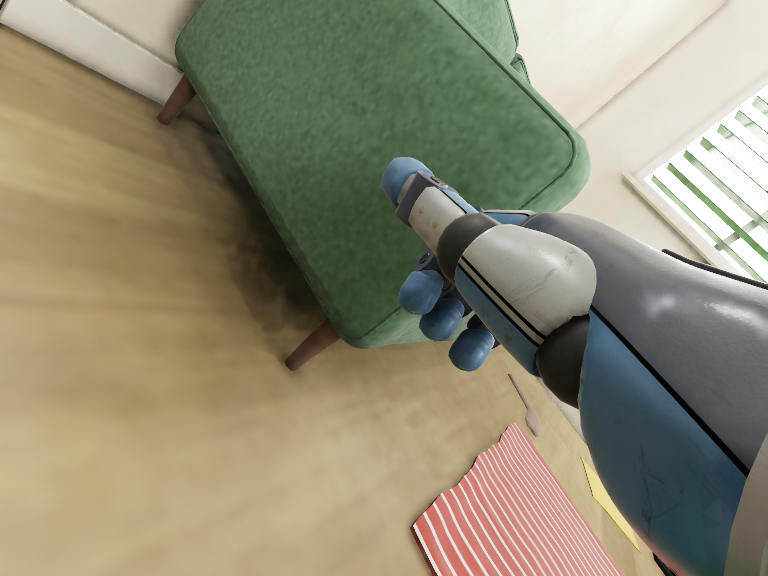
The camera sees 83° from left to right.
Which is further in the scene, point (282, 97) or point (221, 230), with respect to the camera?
point (221, 230)

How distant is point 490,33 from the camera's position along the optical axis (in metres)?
1.089

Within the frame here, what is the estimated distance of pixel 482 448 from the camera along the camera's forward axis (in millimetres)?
1236

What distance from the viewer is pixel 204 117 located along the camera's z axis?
1.175 metres

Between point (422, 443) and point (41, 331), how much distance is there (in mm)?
754

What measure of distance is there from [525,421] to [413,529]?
1146mm

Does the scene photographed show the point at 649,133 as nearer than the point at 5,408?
No

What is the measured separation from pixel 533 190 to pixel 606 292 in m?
0.542

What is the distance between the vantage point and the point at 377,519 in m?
0.707

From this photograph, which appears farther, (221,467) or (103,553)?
(221,467)

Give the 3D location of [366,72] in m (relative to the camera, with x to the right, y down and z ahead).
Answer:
(-0.028, -0.350, 0.702)

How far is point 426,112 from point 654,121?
7.735 feet

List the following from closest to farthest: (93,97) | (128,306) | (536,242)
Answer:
(536,242) → (128,306) → (93,97)

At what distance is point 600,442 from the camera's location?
0.217 ft

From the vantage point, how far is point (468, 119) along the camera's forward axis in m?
0.612

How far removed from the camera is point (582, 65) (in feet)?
6.677

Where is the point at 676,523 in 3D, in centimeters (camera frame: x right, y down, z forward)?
(3.7, 3.0, 5.4)

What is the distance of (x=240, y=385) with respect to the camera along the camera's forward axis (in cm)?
66.7

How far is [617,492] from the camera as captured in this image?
64 millimetres

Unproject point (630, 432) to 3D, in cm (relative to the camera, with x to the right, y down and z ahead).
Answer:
(3.4, 2.0, 6.0)

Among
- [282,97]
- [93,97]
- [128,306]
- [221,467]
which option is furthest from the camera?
[93,97]

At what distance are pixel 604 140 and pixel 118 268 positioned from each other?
263.2cm

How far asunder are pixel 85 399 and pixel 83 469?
7.9cm
